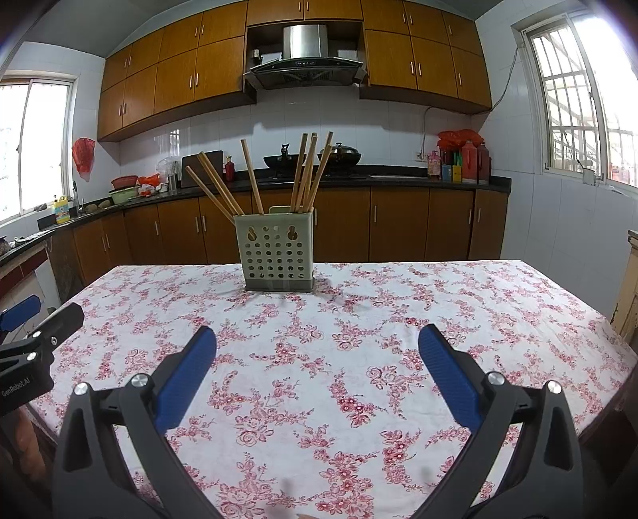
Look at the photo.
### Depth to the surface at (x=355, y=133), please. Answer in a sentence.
The camera sees the surface at (x=355, y=133) at a depth of 6.0 ft.

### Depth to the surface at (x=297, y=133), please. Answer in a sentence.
The camera sees the surface at (x=297, y=133) at a depth of 6.1 ft.

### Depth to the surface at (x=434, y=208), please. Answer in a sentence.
The camera sees the surface at (x=434, y=208) at a depth of 4.9 ft.

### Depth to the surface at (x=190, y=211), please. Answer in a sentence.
The camera sees the surface at (x=190, y=211) at a depth of 4.9 ft.

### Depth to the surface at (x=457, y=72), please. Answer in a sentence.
The camera sees the surface at (x=457, y=72) at a depth of 4.2 ft.

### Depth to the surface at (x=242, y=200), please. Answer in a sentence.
The camera sees the surface at (x=242, y=200) at a depth of 4.9 ft.

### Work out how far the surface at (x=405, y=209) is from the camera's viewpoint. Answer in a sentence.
In this image, the depth of the surface at (x=405, y=209) is roughly 5.0 ft.

